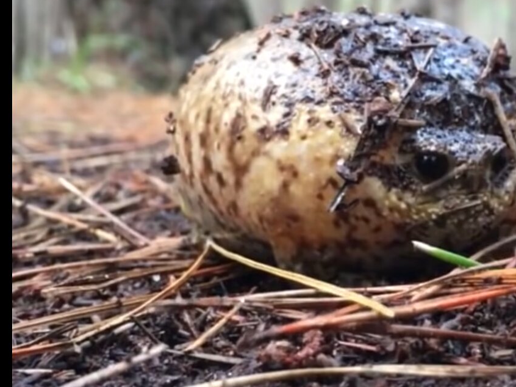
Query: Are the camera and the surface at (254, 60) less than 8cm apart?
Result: No
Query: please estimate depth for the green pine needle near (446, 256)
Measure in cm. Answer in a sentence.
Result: The camera is 14.6cm from the green pine needle near (446, 256).
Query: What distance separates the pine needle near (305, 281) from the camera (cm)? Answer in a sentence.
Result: It's roughly 15.0cm from the lens.
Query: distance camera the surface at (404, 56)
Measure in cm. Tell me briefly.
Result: 16.0cm from the camera.
